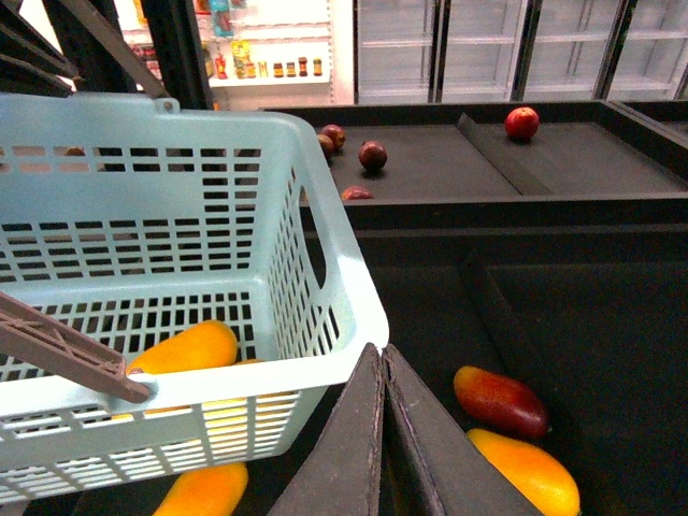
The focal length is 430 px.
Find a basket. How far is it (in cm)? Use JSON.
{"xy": [144, 237], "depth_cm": 43.5}
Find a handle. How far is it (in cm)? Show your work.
Pixel: (82, 359)
Edge pixels: (59, 375), (80, 333)
Size in pixels = √((80 − 59)² + (375 − 333)²) = 47 px
True size ≈ 1.8 cm
Depth = focal length × true size ÷ size in pixels = 430 × 1.8 ÷ 47 = 16.5 cm
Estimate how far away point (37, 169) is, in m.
0.367
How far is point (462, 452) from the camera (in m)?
0.067
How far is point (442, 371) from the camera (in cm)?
59.9
